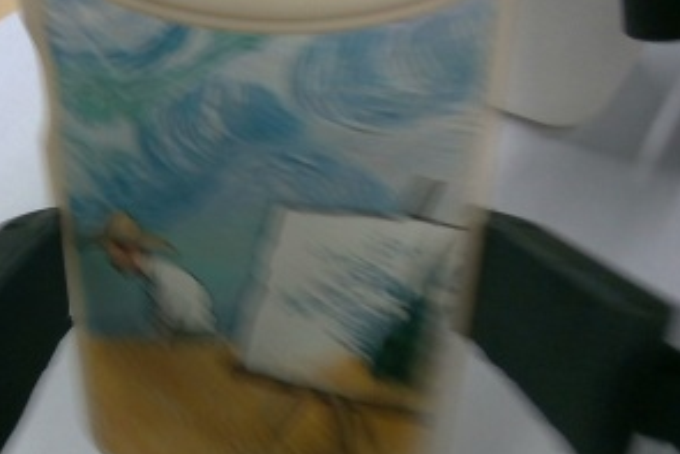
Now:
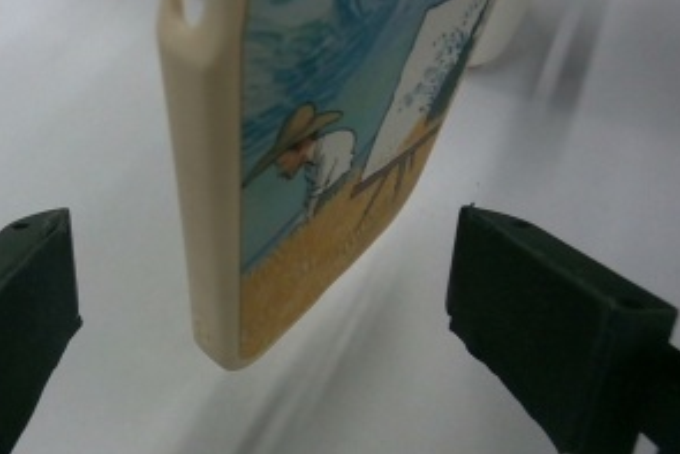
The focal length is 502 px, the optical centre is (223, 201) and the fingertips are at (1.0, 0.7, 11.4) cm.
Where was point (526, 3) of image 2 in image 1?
[632, 59]
